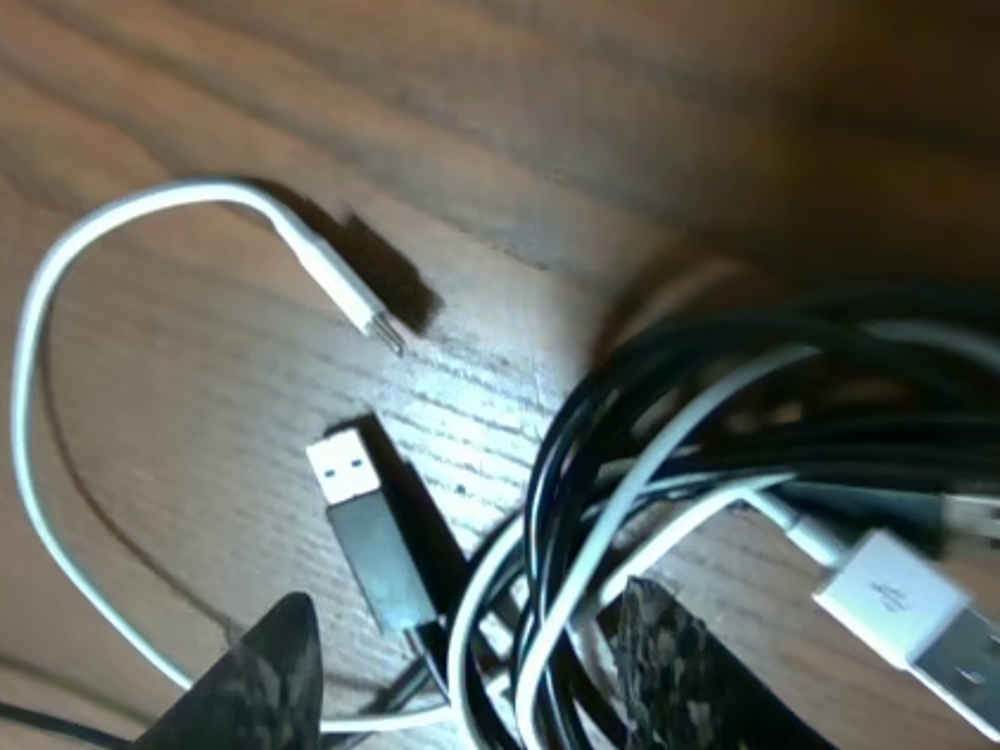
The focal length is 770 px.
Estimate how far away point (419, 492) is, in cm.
14.8
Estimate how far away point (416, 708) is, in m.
0.167
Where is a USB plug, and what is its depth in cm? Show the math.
Position in the image: (894, 599)
Endpoints: (911, 671), (968, 602)
Size in pixels = sqrt((968 - 911)^2 + (671 - 602)^2) = 89 px
Physical size: about 1.2 cm
Distance = focal length * physical size / size in pixels = 770 * 1.2 / 89 = 10.4 cm
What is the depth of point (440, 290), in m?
0.133
